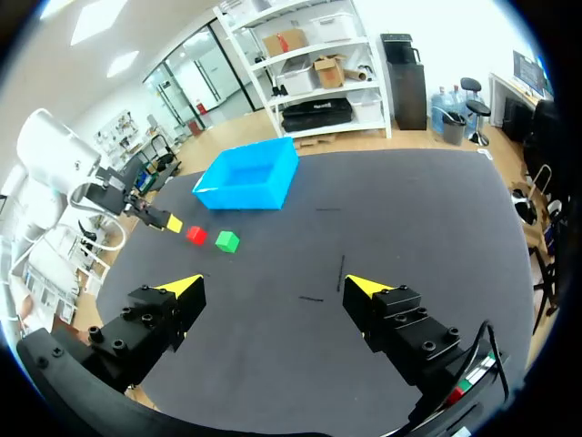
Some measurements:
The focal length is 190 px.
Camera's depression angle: 47 degrees
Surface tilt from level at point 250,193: 89 degrees
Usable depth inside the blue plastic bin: 2.8 inches
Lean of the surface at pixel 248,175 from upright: 86 degrees
